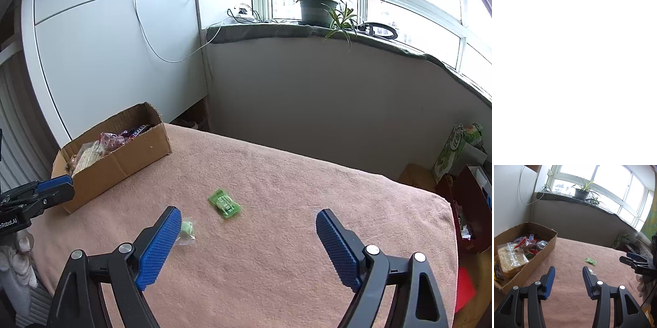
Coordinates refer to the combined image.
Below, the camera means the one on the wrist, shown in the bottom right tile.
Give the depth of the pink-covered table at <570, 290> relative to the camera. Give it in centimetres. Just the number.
18.8
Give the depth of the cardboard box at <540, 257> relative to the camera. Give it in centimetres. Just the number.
19.9
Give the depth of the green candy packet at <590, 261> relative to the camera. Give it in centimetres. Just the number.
31.0
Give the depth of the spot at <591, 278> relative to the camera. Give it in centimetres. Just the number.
8.5
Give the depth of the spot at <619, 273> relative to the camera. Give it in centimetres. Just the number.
31.0
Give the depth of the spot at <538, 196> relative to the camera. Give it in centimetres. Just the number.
54.2
